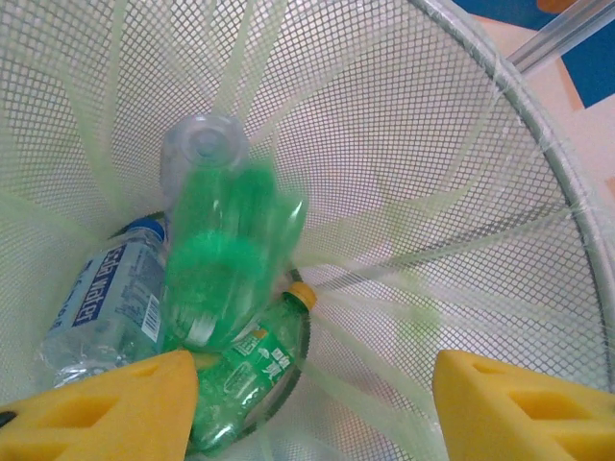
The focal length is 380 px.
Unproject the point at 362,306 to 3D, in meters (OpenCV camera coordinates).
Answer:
(0.044, 0.062, 0.305)

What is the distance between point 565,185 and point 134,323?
0.803ft

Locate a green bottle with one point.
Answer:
[230, 254]

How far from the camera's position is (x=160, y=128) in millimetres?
213

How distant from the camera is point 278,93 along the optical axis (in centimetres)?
21.8

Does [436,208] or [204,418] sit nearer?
[436,208]

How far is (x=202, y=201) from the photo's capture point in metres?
0.207

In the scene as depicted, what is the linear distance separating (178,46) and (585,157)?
655 mm

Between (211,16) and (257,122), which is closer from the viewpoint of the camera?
(211,16)

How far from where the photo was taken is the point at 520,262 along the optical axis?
194mm

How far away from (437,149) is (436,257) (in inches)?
2.72

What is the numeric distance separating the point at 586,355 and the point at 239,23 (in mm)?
213

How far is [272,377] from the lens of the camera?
0.313 meters

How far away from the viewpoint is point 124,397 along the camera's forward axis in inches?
2.70

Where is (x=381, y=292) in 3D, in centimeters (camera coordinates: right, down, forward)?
(5.6, 4.7, 28.7)

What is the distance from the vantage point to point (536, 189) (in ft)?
0.615

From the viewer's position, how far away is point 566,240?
17.9cm

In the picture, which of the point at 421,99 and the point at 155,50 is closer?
the point at 155,50

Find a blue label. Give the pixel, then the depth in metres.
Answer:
[102, 306], 0.223 metres
